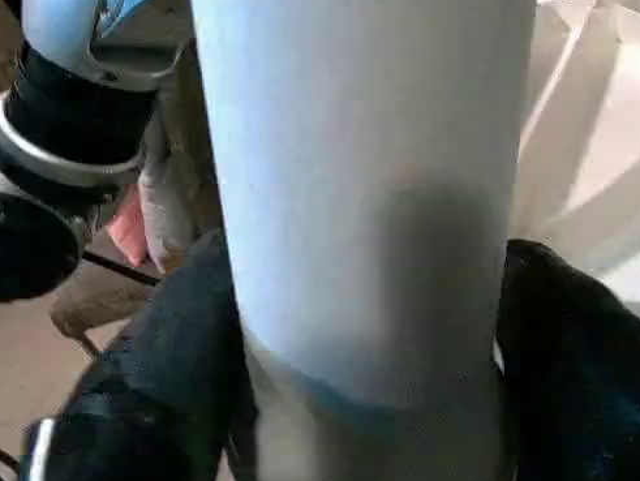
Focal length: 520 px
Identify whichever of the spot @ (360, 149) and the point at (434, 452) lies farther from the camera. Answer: point at (434, 452)
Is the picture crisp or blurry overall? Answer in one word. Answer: Blurry
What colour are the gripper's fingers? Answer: Black
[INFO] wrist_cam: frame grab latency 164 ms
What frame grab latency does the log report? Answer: 164 ms
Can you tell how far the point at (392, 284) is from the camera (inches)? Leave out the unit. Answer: 2.6
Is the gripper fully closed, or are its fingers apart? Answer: Open, fingers apart
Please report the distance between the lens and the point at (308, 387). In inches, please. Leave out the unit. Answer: 3.0
